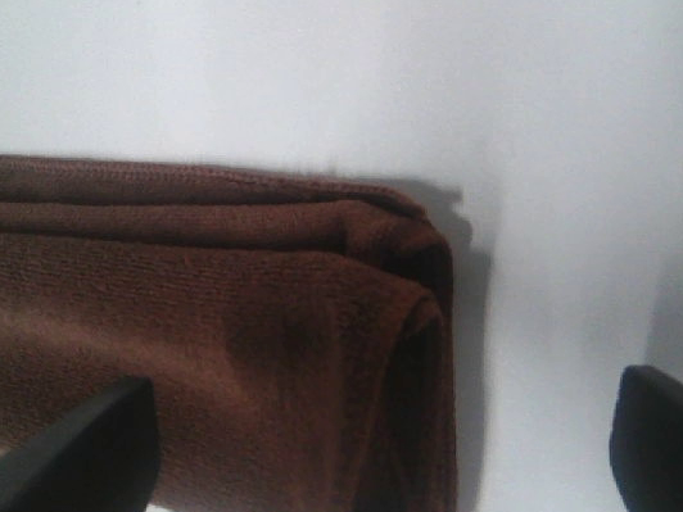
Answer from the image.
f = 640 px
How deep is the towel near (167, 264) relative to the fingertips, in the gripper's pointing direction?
It's 55 millimetres.
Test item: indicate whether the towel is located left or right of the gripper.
Left, judging by the image.
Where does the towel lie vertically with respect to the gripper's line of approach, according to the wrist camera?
Around 10 millimetres up, I think.
